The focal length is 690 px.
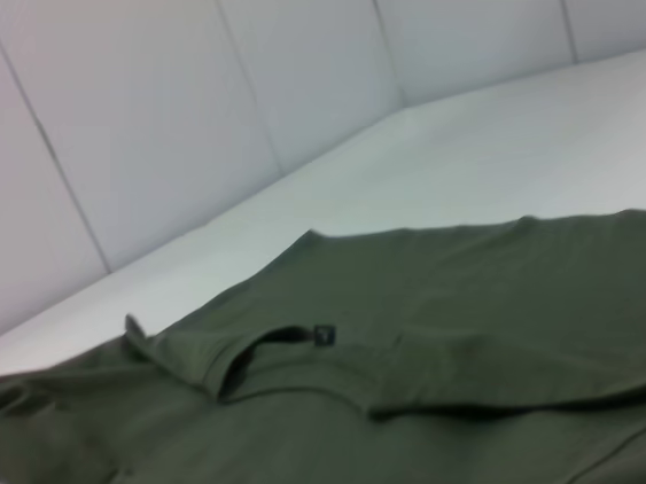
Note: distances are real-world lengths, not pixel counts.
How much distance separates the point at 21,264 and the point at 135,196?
0.199 metres

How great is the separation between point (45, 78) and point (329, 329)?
0.666 metres

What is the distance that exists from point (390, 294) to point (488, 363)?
0.158m

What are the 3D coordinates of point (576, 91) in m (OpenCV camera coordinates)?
(0.380, -0.226, 1.048)

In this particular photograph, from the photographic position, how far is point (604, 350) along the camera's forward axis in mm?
378

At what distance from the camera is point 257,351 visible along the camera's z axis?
0.538 meters

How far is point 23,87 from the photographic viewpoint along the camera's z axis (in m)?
0.967

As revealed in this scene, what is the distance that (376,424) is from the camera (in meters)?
0.397

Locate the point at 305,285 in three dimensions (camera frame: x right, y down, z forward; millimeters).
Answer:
(-17, 42, 669)

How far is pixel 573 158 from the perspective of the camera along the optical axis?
0.734 m

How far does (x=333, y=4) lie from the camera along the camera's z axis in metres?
1.385

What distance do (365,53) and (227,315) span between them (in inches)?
36.47

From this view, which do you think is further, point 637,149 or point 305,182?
point 305,182

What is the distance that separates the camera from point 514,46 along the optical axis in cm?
129.0

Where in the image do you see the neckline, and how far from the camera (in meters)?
[279, 344], 0.535 meters

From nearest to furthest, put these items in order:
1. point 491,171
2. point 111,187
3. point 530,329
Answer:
point 530,329 → point 491,171 → point 111,187

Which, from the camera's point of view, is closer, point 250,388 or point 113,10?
point 250,388

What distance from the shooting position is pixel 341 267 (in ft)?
2.221
